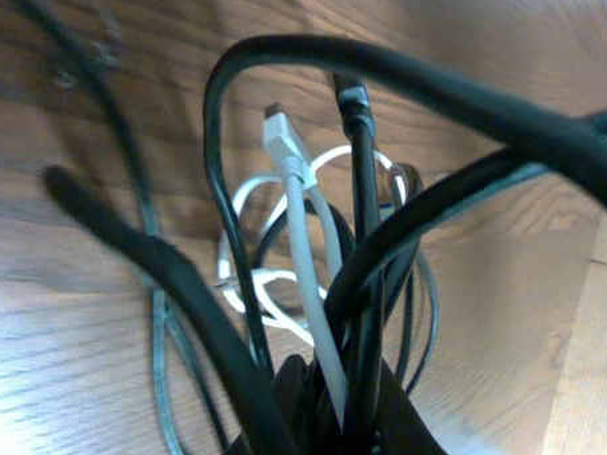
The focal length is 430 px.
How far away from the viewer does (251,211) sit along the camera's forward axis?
177mm

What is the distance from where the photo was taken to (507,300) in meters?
0.422

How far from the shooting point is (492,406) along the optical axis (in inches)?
18.55

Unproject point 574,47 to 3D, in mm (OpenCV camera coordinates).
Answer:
(263, -175, 397)

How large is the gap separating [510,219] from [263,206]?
11.14 inches

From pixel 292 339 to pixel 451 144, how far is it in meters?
0.161

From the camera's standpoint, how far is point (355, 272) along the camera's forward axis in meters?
0.081

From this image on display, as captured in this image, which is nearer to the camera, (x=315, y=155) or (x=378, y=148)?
(x=315, y=155)

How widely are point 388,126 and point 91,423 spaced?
182mm

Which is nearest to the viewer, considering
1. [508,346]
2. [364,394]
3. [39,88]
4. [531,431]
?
[364,394]

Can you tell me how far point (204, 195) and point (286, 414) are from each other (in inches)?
4.21

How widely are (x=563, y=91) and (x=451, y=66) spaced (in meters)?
0.223

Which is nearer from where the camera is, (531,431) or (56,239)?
(56,239)

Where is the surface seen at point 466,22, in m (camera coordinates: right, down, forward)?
(0.099, -0.125, 0.255)

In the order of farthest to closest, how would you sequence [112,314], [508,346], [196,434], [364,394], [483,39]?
[508,346]
[483,39]
[196,434]
[112,314]
[364,394]

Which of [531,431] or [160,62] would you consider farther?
[531,431]

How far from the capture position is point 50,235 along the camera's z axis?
0.426ft

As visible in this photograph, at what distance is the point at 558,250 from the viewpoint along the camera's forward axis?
1.687 feet

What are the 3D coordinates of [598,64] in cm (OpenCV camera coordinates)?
(33.4, -18.5, 46.1)

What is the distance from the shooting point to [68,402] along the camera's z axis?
0.145 metres

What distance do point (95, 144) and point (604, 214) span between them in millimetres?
754

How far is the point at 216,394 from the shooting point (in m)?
0.186

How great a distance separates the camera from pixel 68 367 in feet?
0.466
